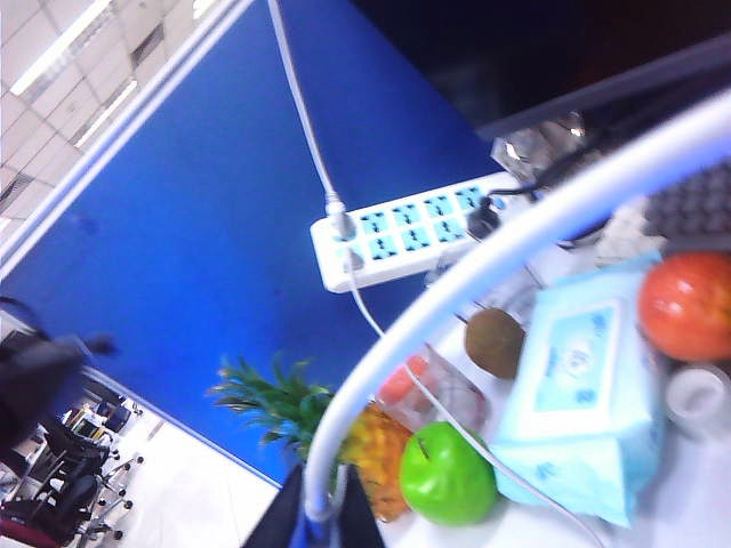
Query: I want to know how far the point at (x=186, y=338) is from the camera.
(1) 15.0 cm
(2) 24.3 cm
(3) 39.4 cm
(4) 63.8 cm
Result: 4
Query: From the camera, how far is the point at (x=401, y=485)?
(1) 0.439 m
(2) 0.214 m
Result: 1
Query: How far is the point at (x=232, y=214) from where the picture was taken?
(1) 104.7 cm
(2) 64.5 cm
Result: 2
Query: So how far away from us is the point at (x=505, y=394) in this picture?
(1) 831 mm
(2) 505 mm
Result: 2
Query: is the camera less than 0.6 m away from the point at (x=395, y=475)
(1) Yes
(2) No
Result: 1
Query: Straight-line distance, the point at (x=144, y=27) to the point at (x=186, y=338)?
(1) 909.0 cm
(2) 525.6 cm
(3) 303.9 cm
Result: 2
